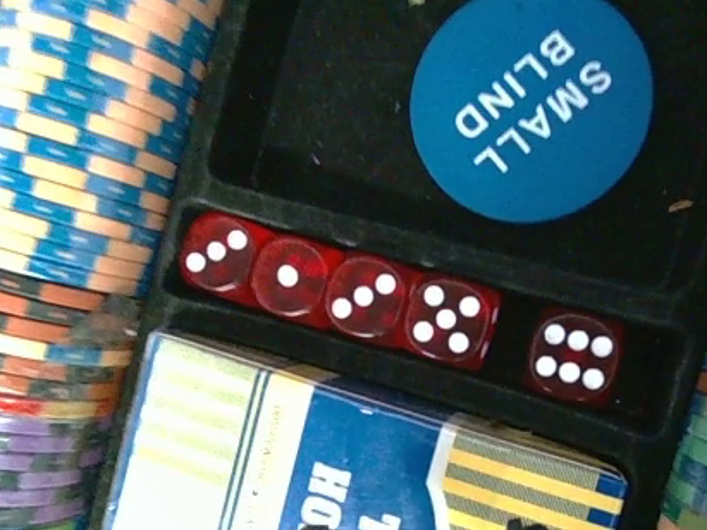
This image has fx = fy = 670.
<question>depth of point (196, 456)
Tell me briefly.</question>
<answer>Estimated at 12.5 centimeters.</answer>
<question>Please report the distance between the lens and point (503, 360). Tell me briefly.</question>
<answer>Depth: 12.6 centimeters.</answer>
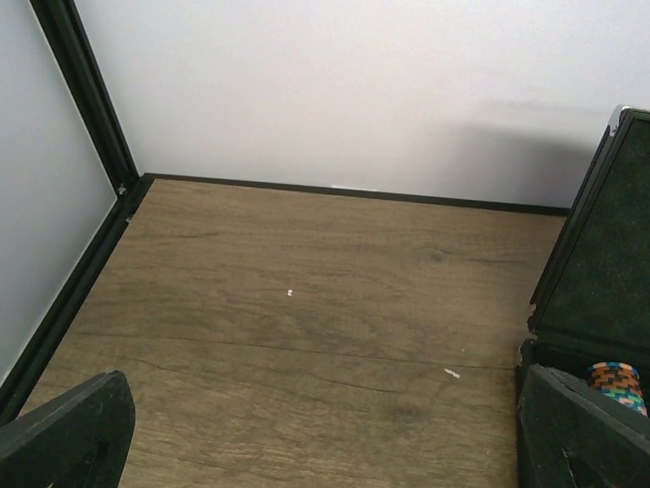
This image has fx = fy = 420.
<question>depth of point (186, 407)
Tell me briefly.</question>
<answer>Estimated at 37.0 centimeters.</answer>
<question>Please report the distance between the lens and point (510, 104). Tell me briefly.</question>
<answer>Depth: 48.2 centimeters.</answer>
